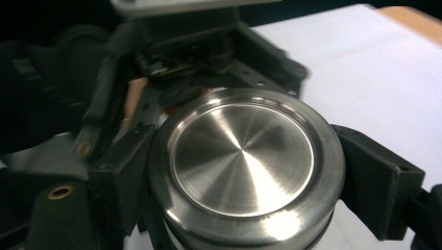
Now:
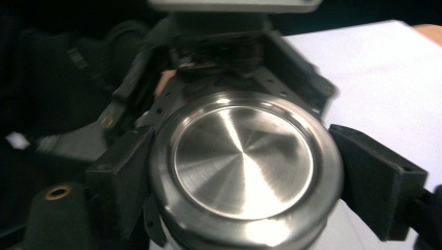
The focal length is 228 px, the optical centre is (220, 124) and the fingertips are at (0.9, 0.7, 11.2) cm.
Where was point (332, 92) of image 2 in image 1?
[304, 73]
